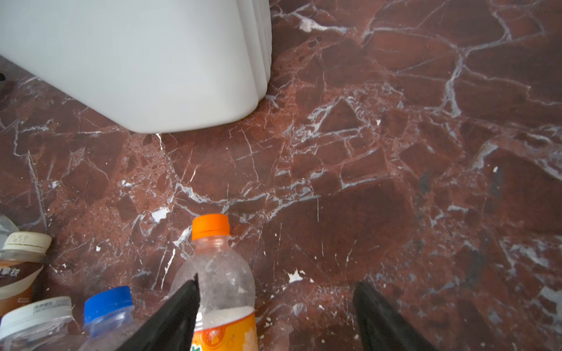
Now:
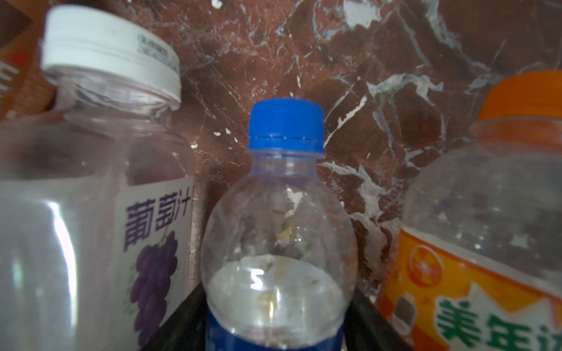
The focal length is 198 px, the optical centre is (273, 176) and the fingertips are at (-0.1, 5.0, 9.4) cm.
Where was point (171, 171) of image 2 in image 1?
out of view
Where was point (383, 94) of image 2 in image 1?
[182, 242]
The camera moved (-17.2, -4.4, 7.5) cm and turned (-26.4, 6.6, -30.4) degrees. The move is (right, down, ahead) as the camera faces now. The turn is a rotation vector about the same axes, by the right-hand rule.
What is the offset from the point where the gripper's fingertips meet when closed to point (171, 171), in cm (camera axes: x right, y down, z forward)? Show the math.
In image 1: out of view, so can't triangulate
Estimated depth ≈ 8.1 cm
Right of the camera = (x - centre x) · depth / focal length = (171 - 273) · 8.1 / 198 = -4.2 cm
Down from the camera = (y - centre y) · depth / focal length = (171 - 176) · 8.1 / 198 = -0.2 cm
Offset = (right, down, depth) - fingertips = (-4.2, -0.2, 8.1) - (-0.1, 5.0, 9.4) = (-4.1, -5.2, -1.3) cm
Between the fingers? no
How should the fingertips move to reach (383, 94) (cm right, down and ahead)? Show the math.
In image 1: (182, 242)
Lens distortion: small
With the camera's turn undone = (182, 242) rotated by (26.4, -6.6, 30.4) degrees = (154, 88)
Parallax in x = 154 - 383 = -229 px
Pixels from centre = 154 - 273 = -119 px
Depth = (focal length · move right - pixels from centre · move ahead) / parallax = (198 · (-17.2) - (-119) · 7.5) / (-229) = (-3405.6 - (-892.5)) / (-229) = -2513.1 / (-229) = 11.0 cm
Right of the camera ≈ 6.1 cm
Down from the camera ≈ -4.3 cm
Offset = (right, down, depth) - fingertips = (6.1, -4.3, 11.0) - (-0.1, 5.0, 9.4) = (6.2, -9.3, 1.6) cm
Between the fingers? no
